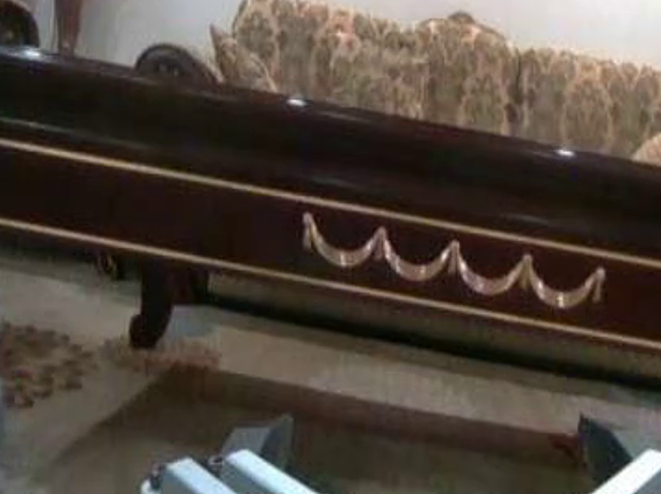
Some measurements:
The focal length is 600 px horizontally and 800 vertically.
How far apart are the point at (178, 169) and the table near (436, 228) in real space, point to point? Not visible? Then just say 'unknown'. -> Roughly 0.39 m in a straight line.
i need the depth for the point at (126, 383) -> Approximately 1.42 m.
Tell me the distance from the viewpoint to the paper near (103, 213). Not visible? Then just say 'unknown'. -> unknown
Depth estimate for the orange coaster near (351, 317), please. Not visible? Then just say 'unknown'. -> unknown
